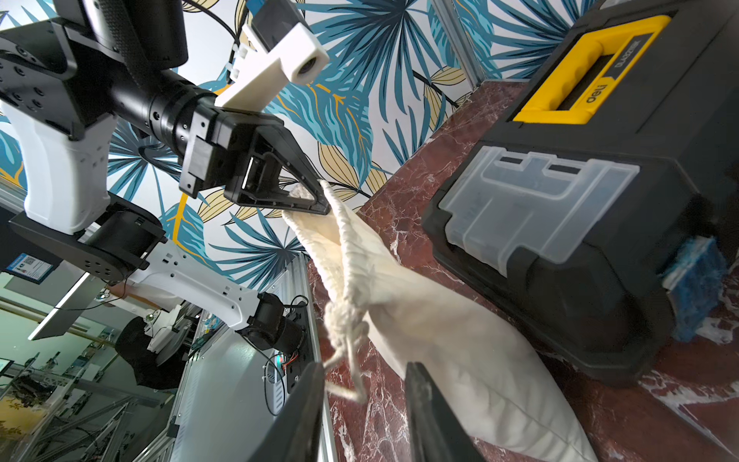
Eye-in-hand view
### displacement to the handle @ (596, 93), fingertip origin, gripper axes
right 8.1 inches, then up 3.3 inches, then forward 7.7 inches

